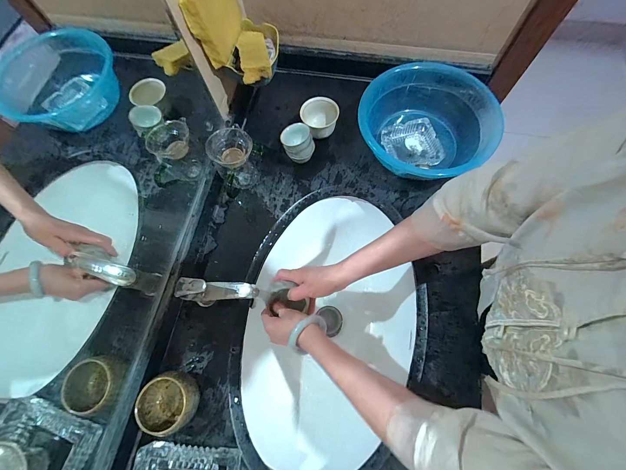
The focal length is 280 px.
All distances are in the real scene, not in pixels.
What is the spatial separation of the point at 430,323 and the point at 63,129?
34.45 inches

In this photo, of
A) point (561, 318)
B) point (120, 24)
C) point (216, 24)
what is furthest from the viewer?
point (120, 24)

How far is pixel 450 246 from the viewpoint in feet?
1.326

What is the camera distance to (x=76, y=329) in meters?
0.655

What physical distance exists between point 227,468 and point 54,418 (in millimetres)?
296

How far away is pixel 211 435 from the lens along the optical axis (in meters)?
0.445

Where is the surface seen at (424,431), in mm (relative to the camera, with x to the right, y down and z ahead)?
(115, 203, 288)

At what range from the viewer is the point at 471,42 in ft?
1.894

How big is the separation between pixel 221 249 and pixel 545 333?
0.496m

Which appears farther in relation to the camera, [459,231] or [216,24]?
[216,24]

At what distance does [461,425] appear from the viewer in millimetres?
284

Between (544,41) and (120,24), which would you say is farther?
(120,24)

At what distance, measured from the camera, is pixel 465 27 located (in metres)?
0.558

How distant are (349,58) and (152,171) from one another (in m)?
0.514

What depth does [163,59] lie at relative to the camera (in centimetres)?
50.0

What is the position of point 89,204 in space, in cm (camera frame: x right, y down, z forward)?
(-55.0, -7.4, 68.9)

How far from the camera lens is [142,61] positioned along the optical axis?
2.376 ft

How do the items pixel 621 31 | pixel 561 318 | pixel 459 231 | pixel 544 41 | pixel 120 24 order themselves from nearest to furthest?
pixel 561 318
pixel 459 231
pixel 544 41
pixel 120 24
pixel 621 31

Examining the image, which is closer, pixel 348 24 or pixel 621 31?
pixel 348 24

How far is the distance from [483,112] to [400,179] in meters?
0.210

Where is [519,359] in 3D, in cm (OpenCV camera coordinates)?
(19.8, 11.9, 26.9)

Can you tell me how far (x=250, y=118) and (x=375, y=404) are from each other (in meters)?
0.600

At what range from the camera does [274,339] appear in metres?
0.485
